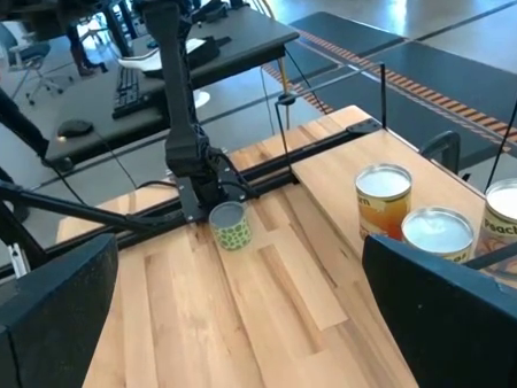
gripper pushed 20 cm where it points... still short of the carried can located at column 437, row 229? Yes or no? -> Yes.
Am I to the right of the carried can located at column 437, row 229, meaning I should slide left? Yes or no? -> No.
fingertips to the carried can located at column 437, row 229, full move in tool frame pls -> Right by 23.7 cm, down by 13.2 cm and forward by 26.4 cm.
